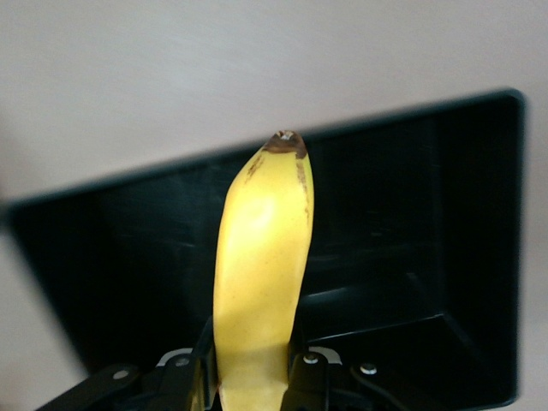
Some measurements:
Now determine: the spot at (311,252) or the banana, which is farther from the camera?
spot at (311,252)

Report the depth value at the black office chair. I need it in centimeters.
Not in view

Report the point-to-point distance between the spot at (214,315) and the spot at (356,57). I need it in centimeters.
22.9

